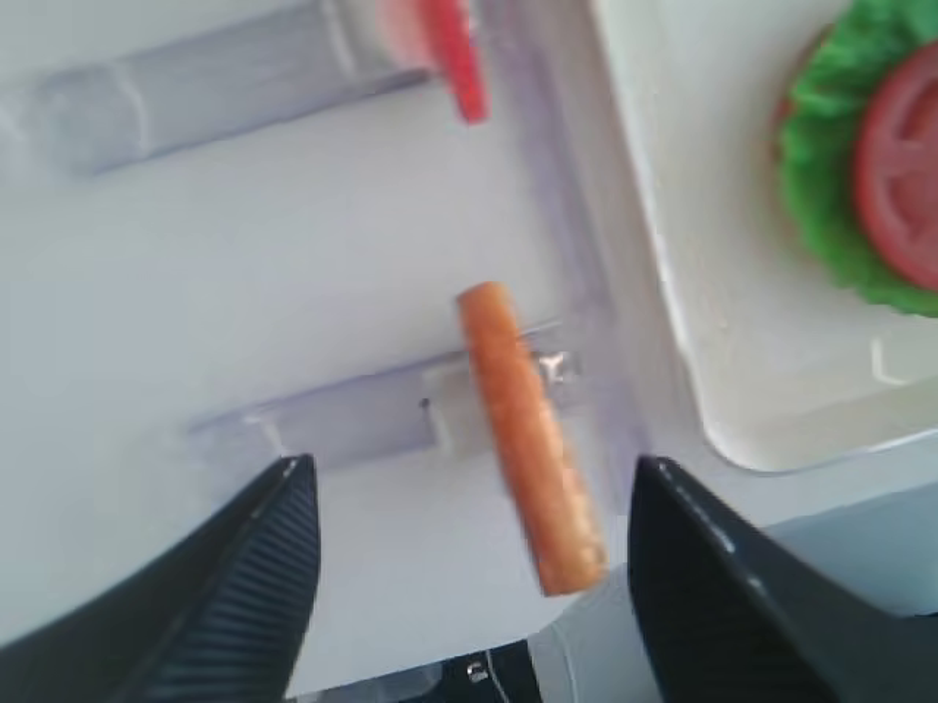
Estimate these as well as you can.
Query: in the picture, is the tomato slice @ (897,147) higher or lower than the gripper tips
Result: In the picture, the tomato slice @ (897,147) appears higher than the gripper tips.
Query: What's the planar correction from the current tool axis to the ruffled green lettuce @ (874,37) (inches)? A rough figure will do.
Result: Move the gripper 5 in to the right and 3 in up.
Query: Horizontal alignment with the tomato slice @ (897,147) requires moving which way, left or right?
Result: Confirmed: right.
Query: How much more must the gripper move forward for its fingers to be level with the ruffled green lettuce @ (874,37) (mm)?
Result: Looks like 149 mm.
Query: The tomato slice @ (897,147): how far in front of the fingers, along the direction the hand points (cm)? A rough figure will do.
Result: Roughly 13 cm.
